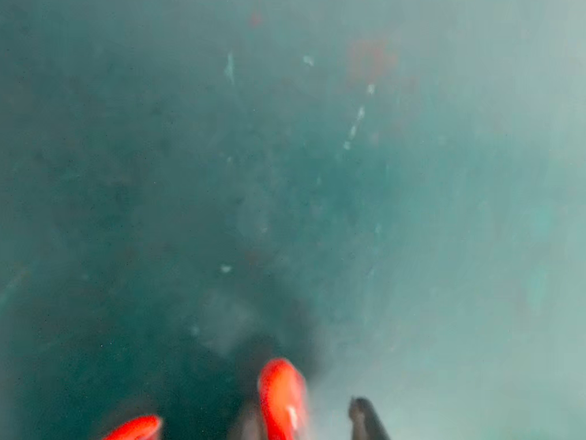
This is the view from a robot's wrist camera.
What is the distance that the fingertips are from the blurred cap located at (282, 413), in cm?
0.6 centimeters.
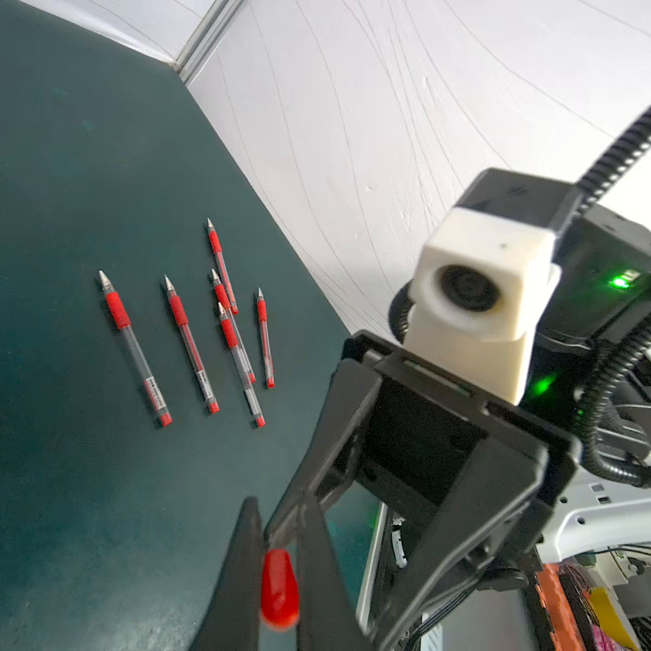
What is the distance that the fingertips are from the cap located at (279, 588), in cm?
1.6 centimeters.
